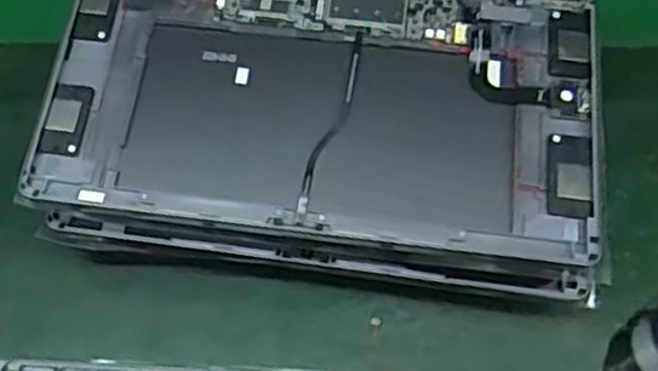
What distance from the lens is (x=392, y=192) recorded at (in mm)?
343

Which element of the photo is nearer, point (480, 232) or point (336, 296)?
point (480, 232)

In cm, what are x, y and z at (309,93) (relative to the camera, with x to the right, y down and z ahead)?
(-1.0, -4.4, 36.2)

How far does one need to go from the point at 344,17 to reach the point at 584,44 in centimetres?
11.5

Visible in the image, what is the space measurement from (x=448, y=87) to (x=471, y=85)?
1.1 cm

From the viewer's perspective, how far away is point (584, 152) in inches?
13.68

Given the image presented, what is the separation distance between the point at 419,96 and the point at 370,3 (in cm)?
5.6

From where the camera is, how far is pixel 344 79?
365mm

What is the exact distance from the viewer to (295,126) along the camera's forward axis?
35.5 centimetres

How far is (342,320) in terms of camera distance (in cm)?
36.4

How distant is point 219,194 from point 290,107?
5.6 cm

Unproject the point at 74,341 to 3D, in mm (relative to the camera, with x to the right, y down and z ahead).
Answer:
(-126, 77, 360)

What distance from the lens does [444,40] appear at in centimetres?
37.5

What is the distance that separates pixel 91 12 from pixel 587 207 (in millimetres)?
254

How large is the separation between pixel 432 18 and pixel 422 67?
0.027 metres

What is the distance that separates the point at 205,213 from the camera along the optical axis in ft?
1.084

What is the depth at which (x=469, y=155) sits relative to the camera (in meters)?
0.351

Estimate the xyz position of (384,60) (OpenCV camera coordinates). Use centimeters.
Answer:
(2.7, -6.0, 37.1)

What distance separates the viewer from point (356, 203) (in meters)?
0.339

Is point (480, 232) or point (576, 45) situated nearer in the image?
point (480, 232)
